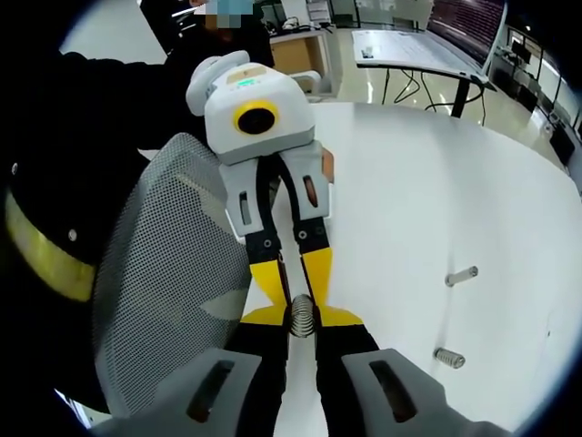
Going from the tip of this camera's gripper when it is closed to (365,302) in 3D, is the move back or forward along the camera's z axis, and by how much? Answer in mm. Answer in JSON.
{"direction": "forward", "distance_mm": 76}

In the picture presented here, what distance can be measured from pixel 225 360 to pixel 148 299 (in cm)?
18.9

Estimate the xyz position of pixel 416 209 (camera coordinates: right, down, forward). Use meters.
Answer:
(0.166, -0.018, 0.233)

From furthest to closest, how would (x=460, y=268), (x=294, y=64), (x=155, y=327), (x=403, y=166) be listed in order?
(x=294, y=64) > (x=403, y=166) > (x=460, y=268) > (x=155, y=327)

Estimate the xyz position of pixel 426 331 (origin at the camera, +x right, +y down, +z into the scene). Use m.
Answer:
(0.153, 0.130, 0.164)

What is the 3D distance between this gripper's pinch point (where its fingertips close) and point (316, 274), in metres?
0.028

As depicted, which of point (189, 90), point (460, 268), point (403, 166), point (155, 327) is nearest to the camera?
point (189, 90)

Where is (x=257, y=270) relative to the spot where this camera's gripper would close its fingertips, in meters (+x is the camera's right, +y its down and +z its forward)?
(-0.033, -0.028, 0.005)

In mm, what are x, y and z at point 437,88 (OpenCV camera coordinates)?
(1753, -1684, 1482)

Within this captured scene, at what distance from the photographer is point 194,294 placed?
0.680ft

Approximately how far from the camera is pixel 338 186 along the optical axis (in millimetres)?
278

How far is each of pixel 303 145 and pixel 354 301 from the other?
17.6 cm

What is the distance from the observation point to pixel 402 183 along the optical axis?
0.838 ft

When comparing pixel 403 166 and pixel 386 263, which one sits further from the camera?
pixel 403 166

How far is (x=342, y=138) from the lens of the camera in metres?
0.320

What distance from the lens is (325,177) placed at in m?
0.141

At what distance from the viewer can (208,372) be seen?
42 mm

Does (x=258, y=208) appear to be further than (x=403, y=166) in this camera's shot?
No

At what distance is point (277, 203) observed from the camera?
0.289 meters

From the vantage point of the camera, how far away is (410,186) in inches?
9.86

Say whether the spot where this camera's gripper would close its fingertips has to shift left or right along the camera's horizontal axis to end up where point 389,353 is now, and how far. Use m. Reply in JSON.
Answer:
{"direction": "right", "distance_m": 0.029}

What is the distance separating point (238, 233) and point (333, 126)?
30.5 centimetres

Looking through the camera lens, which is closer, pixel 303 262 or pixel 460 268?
pixel 303 262

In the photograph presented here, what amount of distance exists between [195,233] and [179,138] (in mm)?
116

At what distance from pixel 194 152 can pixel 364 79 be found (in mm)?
2430

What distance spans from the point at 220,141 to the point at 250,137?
2.1 centimetres

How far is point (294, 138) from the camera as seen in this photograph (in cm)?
12.8
